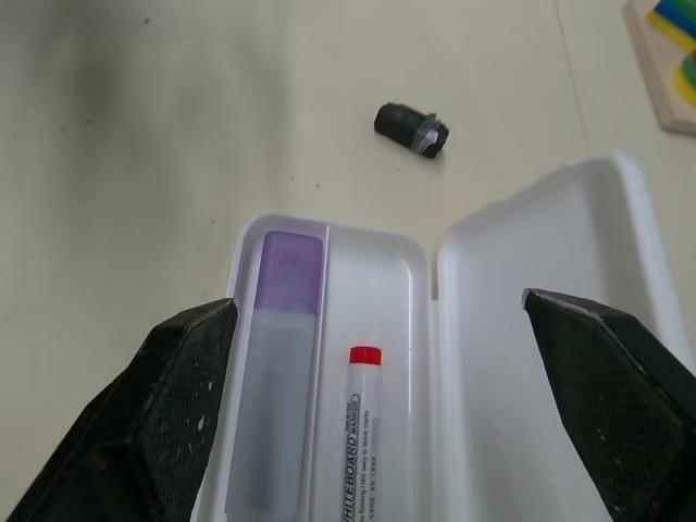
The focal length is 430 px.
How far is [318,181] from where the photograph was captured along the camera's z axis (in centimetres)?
22.6

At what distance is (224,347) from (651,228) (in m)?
0.121

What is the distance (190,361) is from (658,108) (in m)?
0.383

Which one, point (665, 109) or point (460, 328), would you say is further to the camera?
point (665, 109)

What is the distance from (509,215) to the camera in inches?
6.71

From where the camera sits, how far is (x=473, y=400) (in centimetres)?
18.3

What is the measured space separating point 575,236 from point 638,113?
0.813 feet

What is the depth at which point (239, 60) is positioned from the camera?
24.1cm

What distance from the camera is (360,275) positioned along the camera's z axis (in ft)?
0.688

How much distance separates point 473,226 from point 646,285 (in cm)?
7.8

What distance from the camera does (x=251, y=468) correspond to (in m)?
0.168

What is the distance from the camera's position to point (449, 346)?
19.6cm

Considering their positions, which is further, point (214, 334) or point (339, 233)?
point (339, 233)

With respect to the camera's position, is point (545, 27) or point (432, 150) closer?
point (432, 150)

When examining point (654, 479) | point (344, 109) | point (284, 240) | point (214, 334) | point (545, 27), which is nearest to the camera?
point (654, 479)

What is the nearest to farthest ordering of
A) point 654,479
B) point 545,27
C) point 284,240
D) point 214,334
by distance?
point 654,479 < point 214,334 < point 284,240 < point 545,27

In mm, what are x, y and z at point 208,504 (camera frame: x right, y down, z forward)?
(-53, 94, 164)

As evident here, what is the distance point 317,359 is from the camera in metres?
0.187

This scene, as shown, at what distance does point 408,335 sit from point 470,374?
0.033 metres

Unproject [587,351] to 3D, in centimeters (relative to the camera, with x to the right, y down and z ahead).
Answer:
(4.4, 1.6, 7.7)

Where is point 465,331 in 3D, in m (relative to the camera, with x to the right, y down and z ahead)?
(0.055, 0.031, 0.192)

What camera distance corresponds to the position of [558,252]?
0.149 metres

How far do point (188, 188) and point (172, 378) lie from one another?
157 mm
